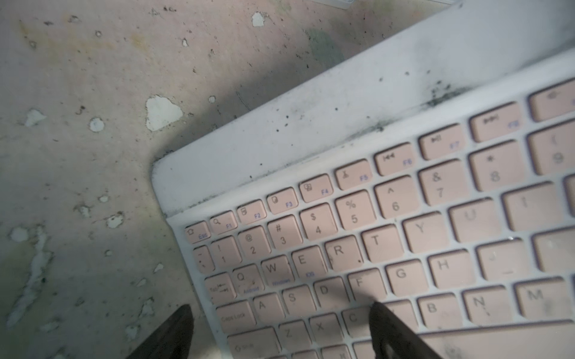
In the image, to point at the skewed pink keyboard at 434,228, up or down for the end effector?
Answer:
up
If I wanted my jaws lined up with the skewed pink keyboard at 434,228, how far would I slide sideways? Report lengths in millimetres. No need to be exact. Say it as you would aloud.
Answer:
sixty-one millimetres to the right
